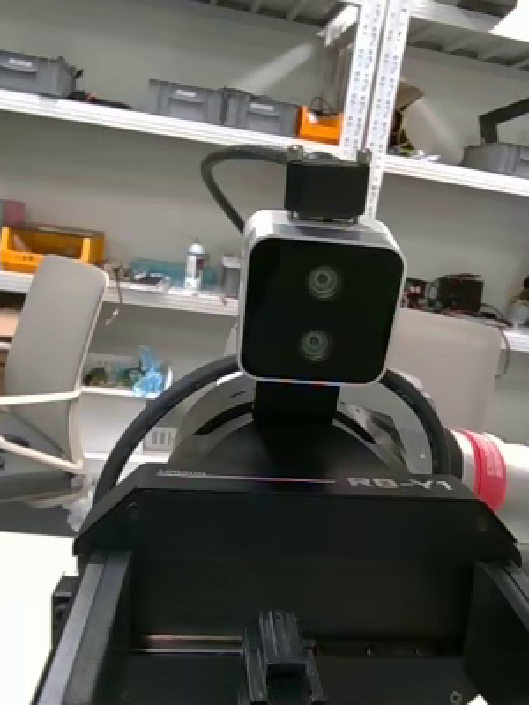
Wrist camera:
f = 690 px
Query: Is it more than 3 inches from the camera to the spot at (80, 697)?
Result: yep
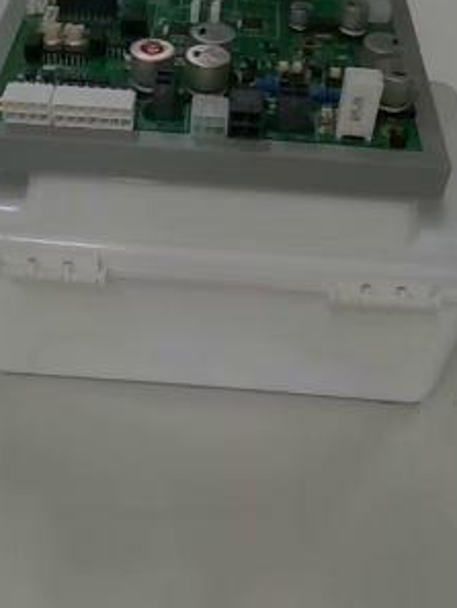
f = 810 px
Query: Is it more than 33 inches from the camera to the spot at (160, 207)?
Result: nope
